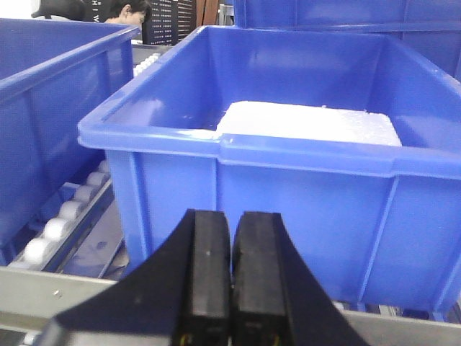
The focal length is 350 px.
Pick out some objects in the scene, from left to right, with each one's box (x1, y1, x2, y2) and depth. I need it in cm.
blue plastic bin: [0, 19, 139, 252]; 43.9 cm
roller conveyor: [9, 44, 170, 276]; 45.1 cm
blue plastic bin: [79, 27, 461, 311]; 28.9 cm
white foam block: [216, 101, 401, 146]; 52.0 cm
blue plastic bin: [233, 0, 461, 80]; 61.8 cm

